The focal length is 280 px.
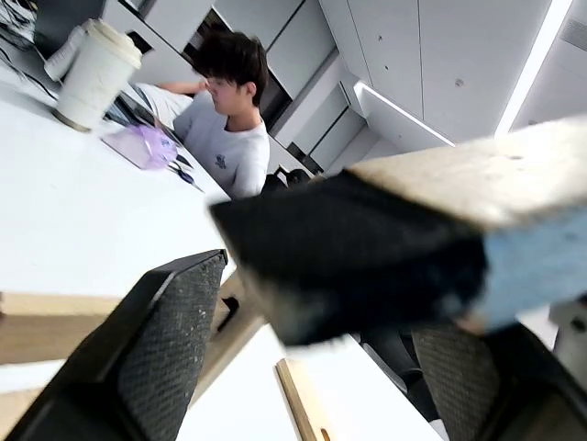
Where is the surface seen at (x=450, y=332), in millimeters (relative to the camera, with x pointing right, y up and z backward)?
(35, -22, -65)

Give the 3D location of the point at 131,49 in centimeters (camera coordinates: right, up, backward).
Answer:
(-29.4, 32.8, -48.2)

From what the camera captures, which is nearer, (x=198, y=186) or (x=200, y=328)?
(x=200, y=328)

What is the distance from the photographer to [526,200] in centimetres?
6.7

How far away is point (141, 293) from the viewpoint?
0.062 metres

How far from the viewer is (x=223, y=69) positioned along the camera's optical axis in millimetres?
887

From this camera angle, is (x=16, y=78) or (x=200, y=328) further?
(x=16, y=78)

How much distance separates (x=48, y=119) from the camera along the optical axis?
0.470 meters

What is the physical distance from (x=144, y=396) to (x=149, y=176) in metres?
0.619

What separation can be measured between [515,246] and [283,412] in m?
0.337

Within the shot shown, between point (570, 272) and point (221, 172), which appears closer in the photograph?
point (570, 272)

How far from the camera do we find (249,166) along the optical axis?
3.194ft

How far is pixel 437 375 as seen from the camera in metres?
0.072

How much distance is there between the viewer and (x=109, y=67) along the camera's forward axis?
467 mm

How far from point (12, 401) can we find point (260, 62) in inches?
39.72

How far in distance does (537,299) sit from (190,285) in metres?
0.085

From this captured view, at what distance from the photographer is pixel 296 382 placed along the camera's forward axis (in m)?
0.355

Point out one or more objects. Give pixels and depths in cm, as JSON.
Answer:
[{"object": "paper cup", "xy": [93, 73], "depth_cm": 46.5}]
